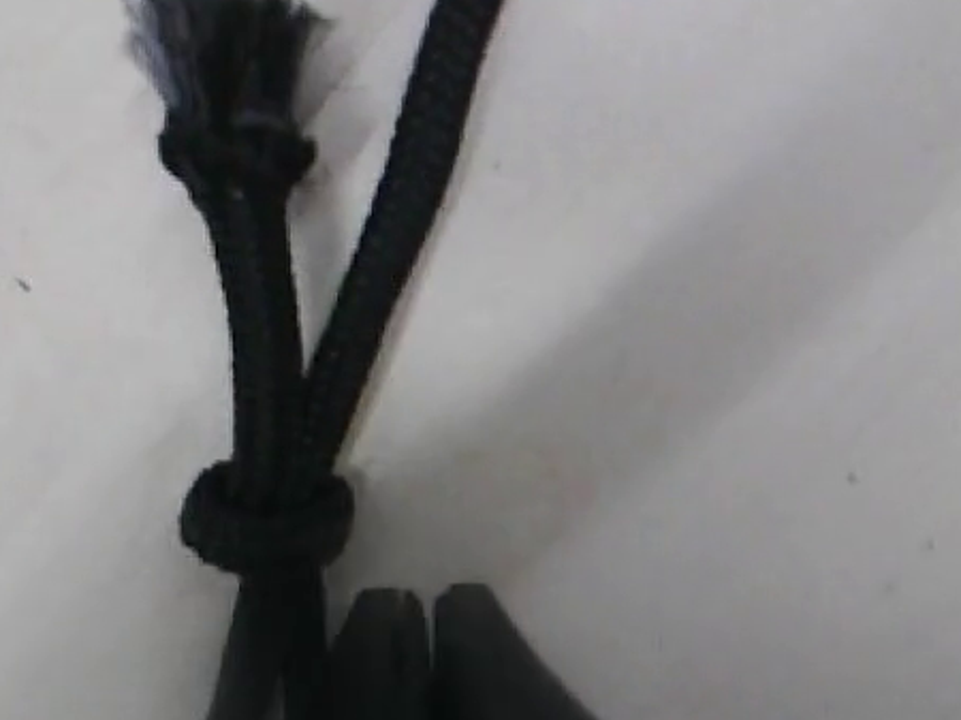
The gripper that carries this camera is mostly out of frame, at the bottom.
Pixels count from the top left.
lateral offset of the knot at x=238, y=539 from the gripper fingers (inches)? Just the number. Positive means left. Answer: +0.9
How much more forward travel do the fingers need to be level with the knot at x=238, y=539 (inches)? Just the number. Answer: 0.4
